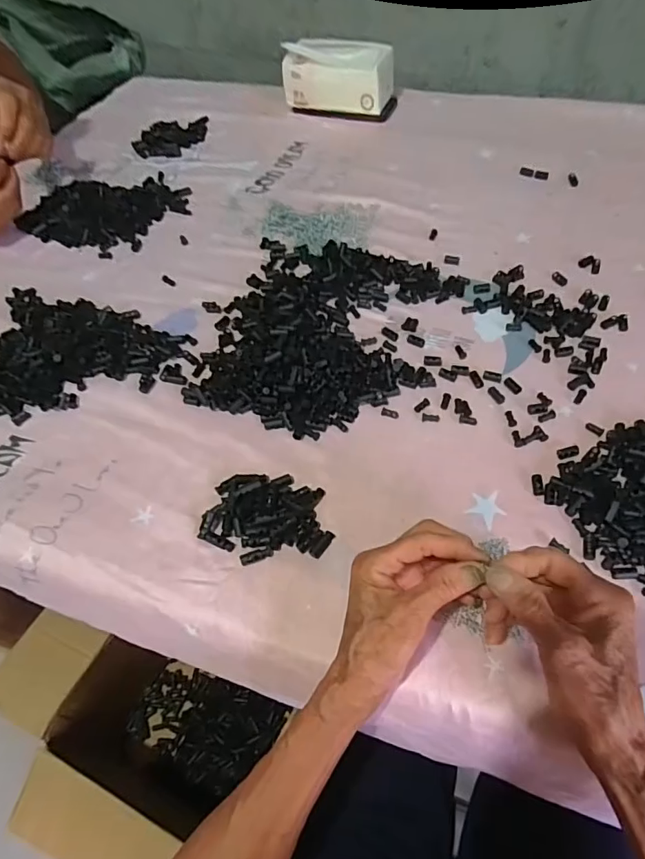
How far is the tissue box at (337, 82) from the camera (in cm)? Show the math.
Edge pixels: (282, 72), (394, 81)
Physical span ≈ 18.4 cm
Span in the image = √((394 − 282)² + (81 − 72)²) = 112 px
Focal length ≈ 490 px
Distance from the camera = focal length × physical span / span in the image = 490 × 18.4 / 112 = 80.5 cm
